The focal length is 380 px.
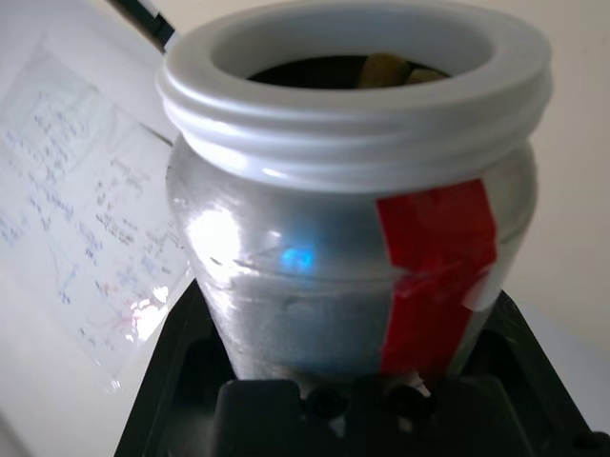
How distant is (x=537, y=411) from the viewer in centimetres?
6.9

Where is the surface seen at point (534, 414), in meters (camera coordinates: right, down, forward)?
(0.043, 0.034, 0.070)

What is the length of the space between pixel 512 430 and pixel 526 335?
0.028 metres

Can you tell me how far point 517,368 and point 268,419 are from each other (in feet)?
0.166

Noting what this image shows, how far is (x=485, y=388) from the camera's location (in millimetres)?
62

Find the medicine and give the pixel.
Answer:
[386,69]

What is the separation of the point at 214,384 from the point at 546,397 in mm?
67

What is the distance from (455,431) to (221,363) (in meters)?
0.050

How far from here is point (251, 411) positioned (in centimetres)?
6.0

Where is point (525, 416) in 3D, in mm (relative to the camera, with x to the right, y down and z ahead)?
(43, 36, 72)

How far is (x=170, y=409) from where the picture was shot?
2.69 inches

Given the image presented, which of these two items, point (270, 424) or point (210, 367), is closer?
point (270, 424)

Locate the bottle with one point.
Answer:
[314, 267]

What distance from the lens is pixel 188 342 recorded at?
3.13 inches

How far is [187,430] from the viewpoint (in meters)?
0.072

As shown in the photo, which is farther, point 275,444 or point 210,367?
point 210,367

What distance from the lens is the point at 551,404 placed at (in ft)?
0.223

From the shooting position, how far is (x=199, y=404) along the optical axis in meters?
0.079
